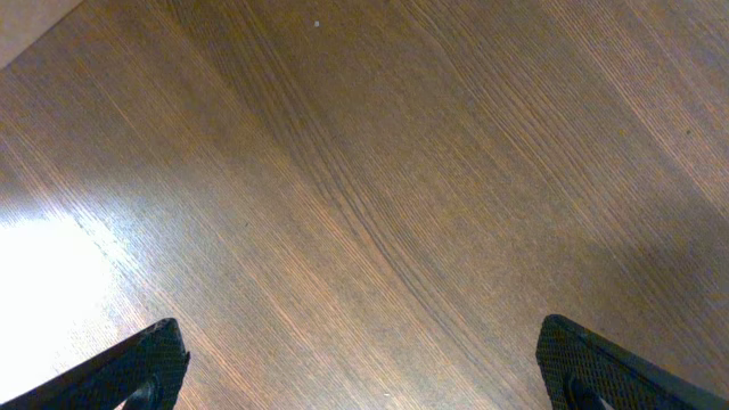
[request] I need the actual distance from the spot at pixel <150, 227> to the spot at pixel <52, 208>, not the on-screen one.
1. 50 millimetres
2. 100 millimetres
[reply] 2.
[request] how far away is the spot at pixel <21, 47> from the camera in this shot
1. 531 millimetres
2. 357 millimetres
[reply] 2.
[request] what's the real distance the spot at pixel <677, 140> to the spot at pixel <376, 387>
1. 1313 millimetres
2. 363 millimetres
3. 690 millimetres
4. 2498 millimetres
[reply] 2.
[request] What distance is the spot at pixel <376, 387> from the camera at?
1. 700 millimetres
2. 347 millimetres
[reply] 2.
[request] Judging from the image, how far is the spot at pixel <571, 300> from the spot at pixel <246, 139>?
1. 161 millimetres
2. 719 millimetres
3. 340 millimetres
4. 76 millimetres
[reply] 3.
[request] Range to the spot at pixel <246, 139>?
1. 351 millimetres
2. 708 millimetres
[reply] 1.
